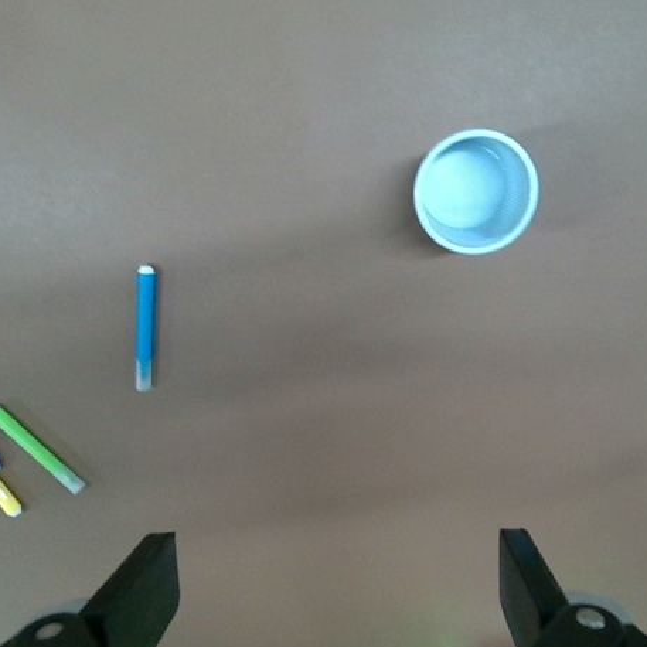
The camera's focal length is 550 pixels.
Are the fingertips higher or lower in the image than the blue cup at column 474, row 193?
lower
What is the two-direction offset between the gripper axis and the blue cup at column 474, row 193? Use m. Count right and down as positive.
[+0.102, -0.154]
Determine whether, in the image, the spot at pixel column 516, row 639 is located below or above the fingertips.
below
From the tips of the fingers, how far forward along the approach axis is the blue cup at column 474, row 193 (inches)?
13.5
